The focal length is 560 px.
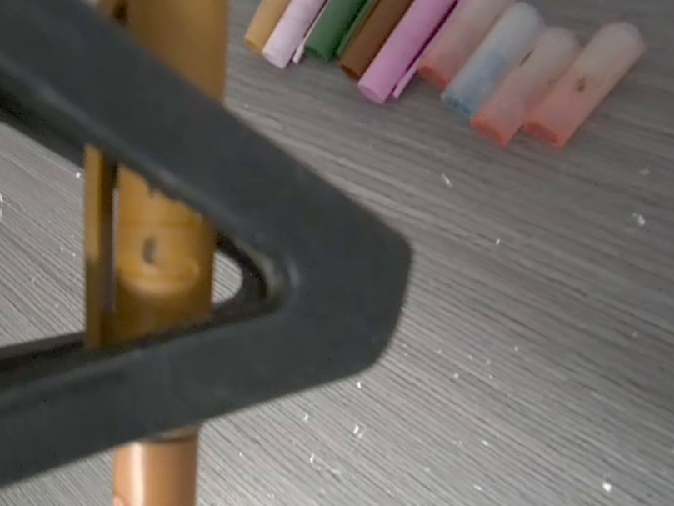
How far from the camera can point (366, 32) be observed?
0.868 feet

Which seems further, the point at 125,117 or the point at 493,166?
the point at 493,166

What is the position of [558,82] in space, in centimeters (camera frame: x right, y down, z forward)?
(7.0, -5.3, 23.8)

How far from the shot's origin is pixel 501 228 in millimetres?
243

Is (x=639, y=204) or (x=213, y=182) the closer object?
(x=213, y=182)

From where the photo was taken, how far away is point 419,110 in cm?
26.3

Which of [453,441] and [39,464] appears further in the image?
[453,441]

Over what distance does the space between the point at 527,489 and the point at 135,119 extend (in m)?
0.207

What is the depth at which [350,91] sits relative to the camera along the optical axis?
0.900 ft

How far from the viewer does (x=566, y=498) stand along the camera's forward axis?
21.7 cm

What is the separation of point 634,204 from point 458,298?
0.059 m

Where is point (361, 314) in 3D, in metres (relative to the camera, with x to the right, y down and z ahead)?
(0.002, 0.007, 0.068)

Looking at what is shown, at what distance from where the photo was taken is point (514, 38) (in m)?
0.244

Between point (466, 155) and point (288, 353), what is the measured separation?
7.92 inches

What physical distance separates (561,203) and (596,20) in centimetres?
6.2

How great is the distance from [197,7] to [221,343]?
34 mm

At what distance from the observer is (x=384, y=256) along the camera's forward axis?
6.9 cm

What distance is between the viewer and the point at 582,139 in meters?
0.243

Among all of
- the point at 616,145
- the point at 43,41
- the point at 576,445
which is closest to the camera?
the point at 43,41

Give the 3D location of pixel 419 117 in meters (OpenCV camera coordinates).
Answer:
(0.029, -0.051, 0.262)

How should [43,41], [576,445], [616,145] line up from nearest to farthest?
[43,41] → [576,445] → [616,145]

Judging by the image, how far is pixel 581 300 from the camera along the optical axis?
0.231 m
